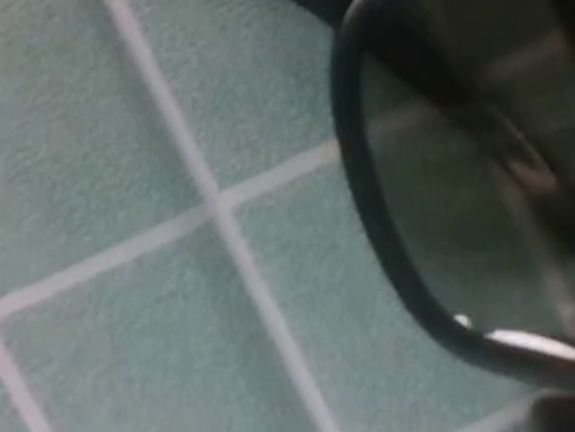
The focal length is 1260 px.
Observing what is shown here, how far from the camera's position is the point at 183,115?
0.193m

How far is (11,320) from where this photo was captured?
19.7 cm

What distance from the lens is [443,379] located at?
199mm

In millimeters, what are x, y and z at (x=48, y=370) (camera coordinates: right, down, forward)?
(-38, 24, 198)

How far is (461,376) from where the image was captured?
19.9 cm

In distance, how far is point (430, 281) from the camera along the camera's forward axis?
0.180 metres

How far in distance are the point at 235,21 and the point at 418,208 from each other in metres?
0.041

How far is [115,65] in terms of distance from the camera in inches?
7.57

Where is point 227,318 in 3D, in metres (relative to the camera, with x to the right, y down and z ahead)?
(-0.009, 0.016, 0.197)

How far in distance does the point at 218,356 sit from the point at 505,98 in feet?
0.200

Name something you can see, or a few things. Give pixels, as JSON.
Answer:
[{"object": "glasses", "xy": [536, 146]}]

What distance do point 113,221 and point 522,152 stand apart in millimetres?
64

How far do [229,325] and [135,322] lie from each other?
1.5cm

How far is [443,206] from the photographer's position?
7.02 inches

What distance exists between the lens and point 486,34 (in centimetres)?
17.4
